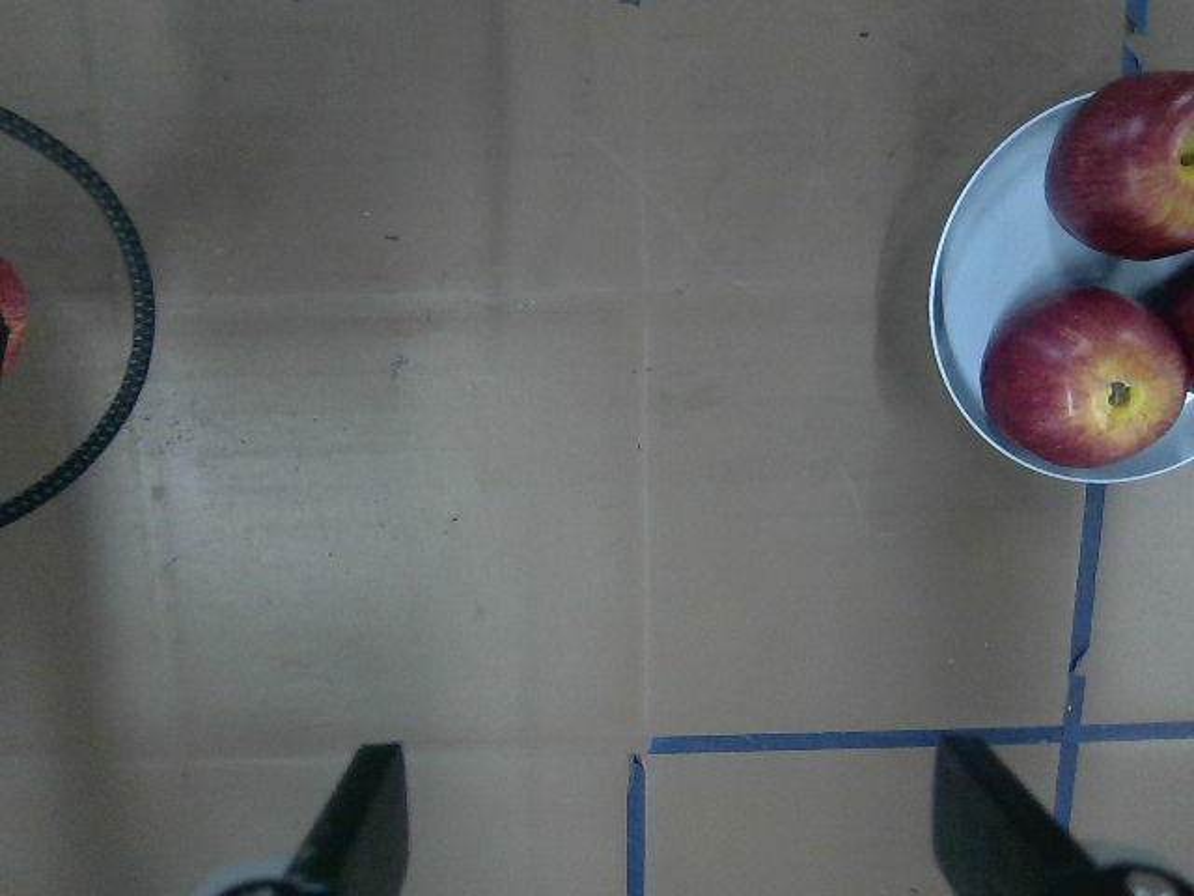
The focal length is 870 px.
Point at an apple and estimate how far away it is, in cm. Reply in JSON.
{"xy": [1122, 157], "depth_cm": 35.0}
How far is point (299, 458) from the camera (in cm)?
43.6
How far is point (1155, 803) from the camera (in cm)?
48.4
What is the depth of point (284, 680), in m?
0.46
